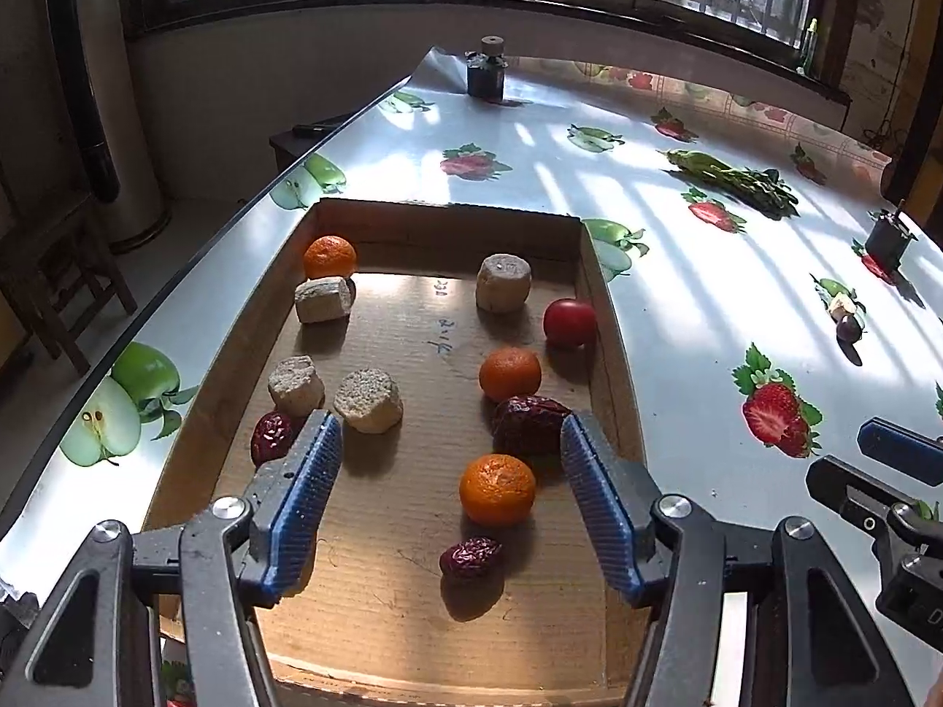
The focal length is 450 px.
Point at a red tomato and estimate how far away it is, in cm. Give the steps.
Location: (569, 319)
Edges: (543, 322), (596, 322)
Size in the image = 596 - 543 = 53 px
Actual size: about 3.1 cm
Depth = focal length * actual size / size in the image = 450 * 3.1 / 53 = 26.3 cm
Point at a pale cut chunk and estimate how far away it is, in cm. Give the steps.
Location: (366, 399)
Edges: (345, 376), (394, 425)
Size in the image = sqrt((394 - 345)^2 + (425 - 376)^2) = 69 px
Actual size: about 3.4 cm
Depth = focal length * actual size / size in the image = 450 * 3.4 / 69 = 22.2 cm
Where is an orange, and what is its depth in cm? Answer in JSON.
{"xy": [496, 491], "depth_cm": 17.0}
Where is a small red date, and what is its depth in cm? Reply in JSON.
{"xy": [525, 425], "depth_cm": 20.0}
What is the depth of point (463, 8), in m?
1.084
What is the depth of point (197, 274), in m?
0.269
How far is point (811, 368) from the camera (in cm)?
25.4
